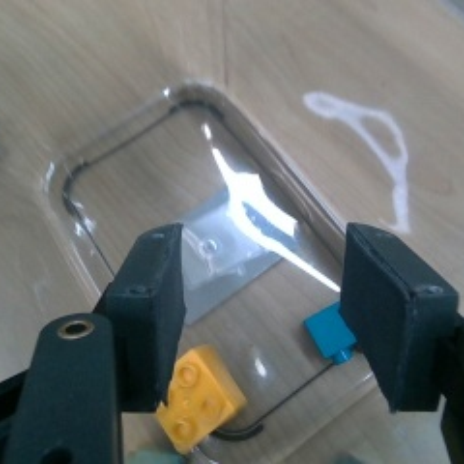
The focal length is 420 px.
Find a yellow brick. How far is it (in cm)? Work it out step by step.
Pixel: (205, 397)
Opposite edges: (160, 422), (227, 370)
Span in the image = √((227 − 160)² + (422 − 370)²) = 85 px
Physical span ≈ 3.5 cm
Distance = focal length × physical span / span in the image = 420 × 3.5 / 85 = 17.3 cm
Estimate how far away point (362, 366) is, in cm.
20.0
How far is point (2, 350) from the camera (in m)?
0.214
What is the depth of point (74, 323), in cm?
7.0
